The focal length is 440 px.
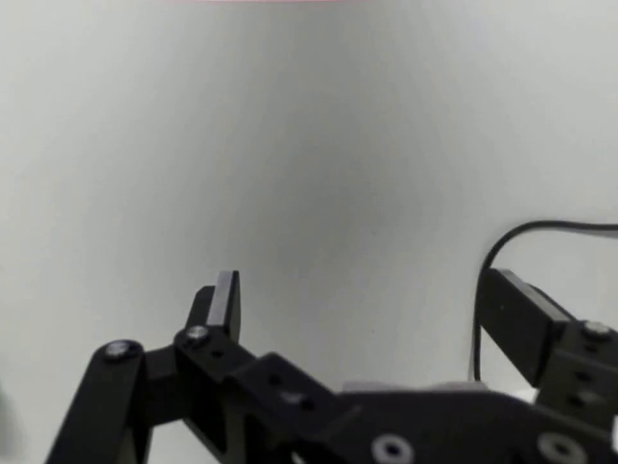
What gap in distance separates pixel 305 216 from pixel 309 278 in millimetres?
70

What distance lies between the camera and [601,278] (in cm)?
50.5

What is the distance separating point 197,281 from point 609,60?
0.416 m

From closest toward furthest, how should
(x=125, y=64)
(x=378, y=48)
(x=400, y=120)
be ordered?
(x=125, y=64)
(x=378, y=48)
(x=400, y=120)

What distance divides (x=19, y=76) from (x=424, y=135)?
338 mm

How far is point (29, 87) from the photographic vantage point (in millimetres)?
331

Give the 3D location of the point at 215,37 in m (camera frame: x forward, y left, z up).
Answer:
(0.338, 0.073, 0.152)

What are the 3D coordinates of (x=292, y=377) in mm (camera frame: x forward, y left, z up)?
(90, 3, -30)

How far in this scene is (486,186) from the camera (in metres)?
0.434

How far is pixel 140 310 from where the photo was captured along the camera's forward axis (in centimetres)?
43.8

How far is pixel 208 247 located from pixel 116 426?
34.5cm

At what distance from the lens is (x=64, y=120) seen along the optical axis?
1.136ft

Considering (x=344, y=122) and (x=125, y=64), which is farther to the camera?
(x=344, y=122)

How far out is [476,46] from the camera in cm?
37.3

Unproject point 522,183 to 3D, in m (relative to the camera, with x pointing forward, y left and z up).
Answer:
(0.438, -0.201, 0.046)

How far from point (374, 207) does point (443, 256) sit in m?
0.095

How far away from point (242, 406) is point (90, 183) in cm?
34.4

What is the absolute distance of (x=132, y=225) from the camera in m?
0.397

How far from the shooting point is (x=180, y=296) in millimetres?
438

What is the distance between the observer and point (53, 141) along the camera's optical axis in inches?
13.86

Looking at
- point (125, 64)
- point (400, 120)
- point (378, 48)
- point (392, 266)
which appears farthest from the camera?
point (392, 266)

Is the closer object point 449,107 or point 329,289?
point 449,107

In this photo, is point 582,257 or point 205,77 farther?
point 582,257
